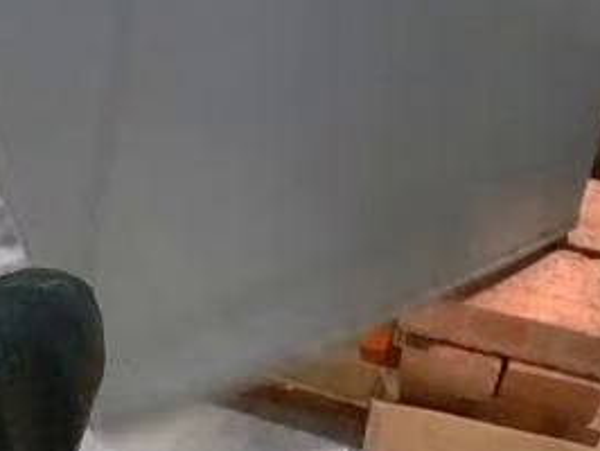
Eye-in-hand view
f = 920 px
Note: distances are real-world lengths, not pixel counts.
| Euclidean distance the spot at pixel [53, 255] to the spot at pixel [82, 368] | 41.0 centimeters. |
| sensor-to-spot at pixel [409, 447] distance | 81.4 centimeters. |
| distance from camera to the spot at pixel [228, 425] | 89.3 centimeters. |
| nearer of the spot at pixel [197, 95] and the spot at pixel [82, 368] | The spot at pixel [82, 368]. |
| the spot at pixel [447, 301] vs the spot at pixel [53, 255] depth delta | 27.8 centimeters. |
